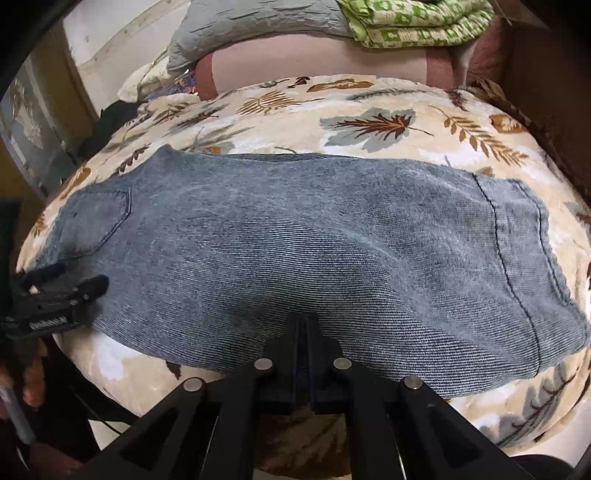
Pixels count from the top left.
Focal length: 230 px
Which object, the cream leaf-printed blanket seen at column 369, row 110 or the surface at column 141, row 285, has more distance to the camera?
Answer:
The cream leaf-printed blanket seen at column 369, row 110
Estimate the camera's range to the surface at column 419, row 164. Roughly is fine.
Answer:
15 cm
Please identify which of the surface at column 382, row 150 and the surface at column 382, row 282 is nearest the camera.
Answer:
The surface at column 382, row 282
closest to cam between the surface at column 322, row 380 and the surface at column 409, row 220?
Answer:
The surface at column 322, row 380
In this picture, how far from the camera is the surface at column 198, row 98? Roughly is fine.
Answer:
55 cm
